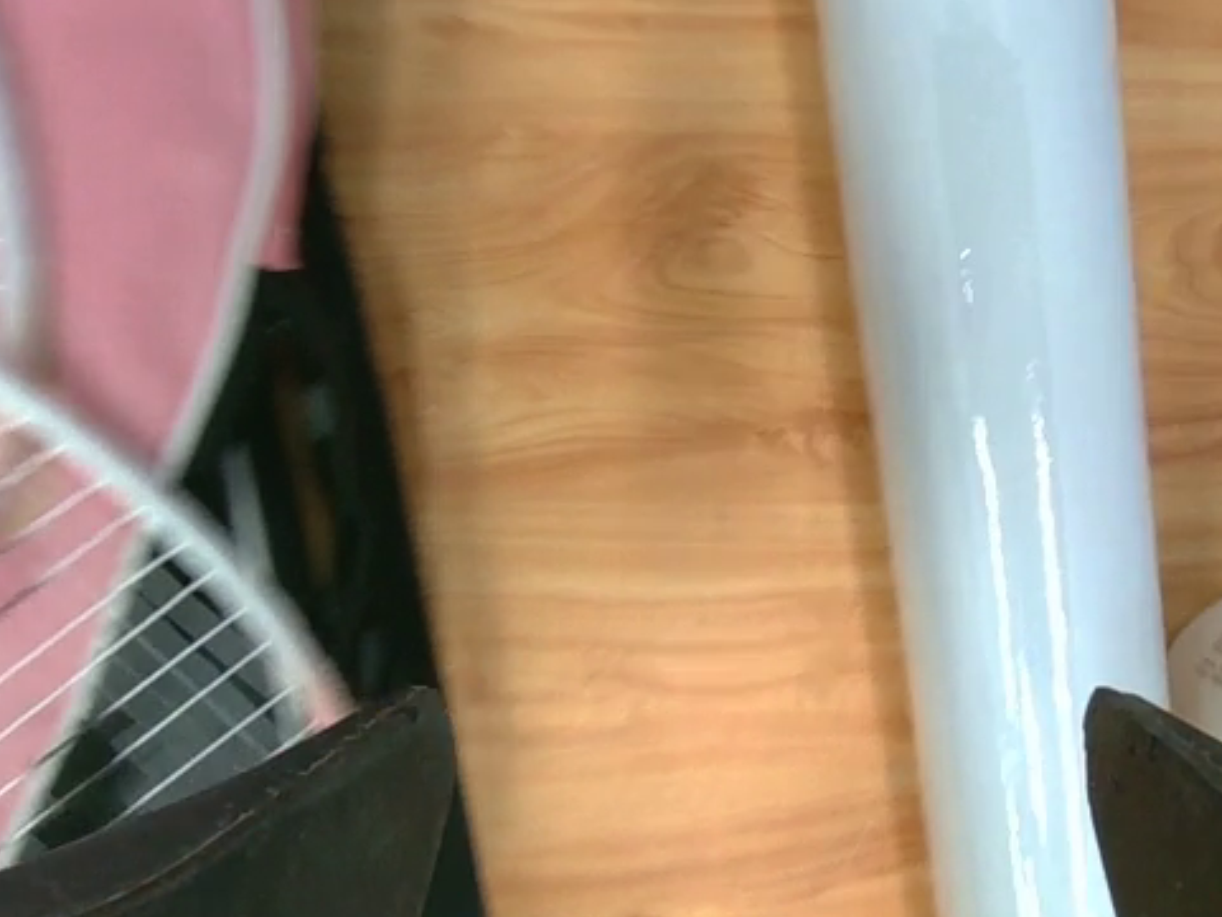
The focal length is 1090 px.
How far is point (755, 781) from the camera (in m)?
0.303
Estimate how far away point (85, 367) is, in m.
0.213
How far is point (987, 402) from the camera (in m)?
0.234
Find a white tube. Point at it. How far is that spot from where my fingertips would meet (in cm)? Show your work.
Where the fingertips would meet: pixel (727, 713), depth ≈ 14.9 cm
White tube: pixel (974, 59), depth ≈ 21.5 cm
Forward = object depth − fingertip depth = 21.5 − 14.9 = 6.6 cm
Right of the fingertips ≈ 4.6 cm
Down from the fingertips ≈ -12.1 cm
Straight-line distance = √(forward² + right² + down²) = √(6.6² + 4.6² + (-12.1)²) = 14.5 cm
